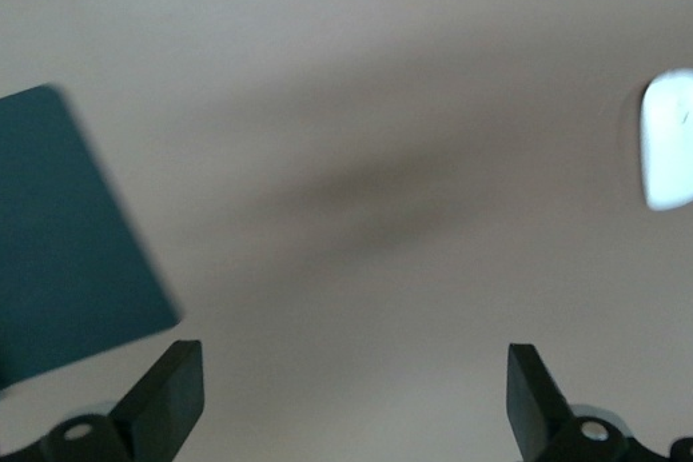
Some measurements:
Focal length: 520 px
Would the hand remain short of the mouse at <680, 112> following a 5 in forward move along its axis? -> Yes.
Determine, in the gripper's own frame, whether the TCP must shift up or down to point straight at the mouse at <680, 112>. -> Up.
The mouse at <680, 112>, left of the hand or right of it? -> Right.
